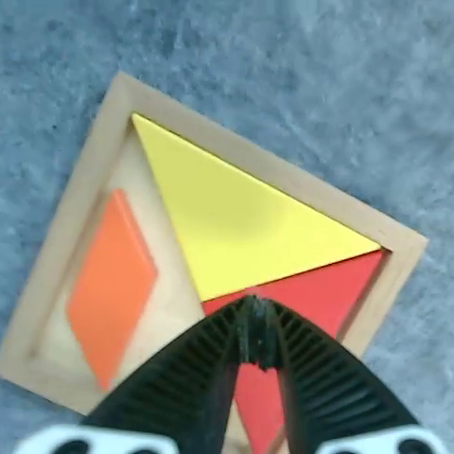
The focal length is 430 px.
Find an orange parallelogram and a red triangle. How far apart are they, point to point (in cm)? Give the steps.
Orange parallelogram: pixel (113, 285), depth ~ 16.7 cm
Red triangle: pixel (323, 294), depth ~ 17.0 cm
Gap in the image plane ~ 8.2 cm
Depth gap = 17.0 - 16.7 = 0.3 cm
Total distance = sqrt(gap in the image plane**2 + depth gap**2) = sqrt(8.2**2 + 0.3**2) = 8.2 cm
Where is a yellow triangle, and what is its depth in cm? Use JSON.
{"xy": [238, 222], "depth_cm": 16.3}
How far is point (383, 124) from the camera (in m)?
0.16
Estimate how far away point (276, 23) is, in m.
0.16
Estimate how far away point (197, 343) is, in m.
0.10
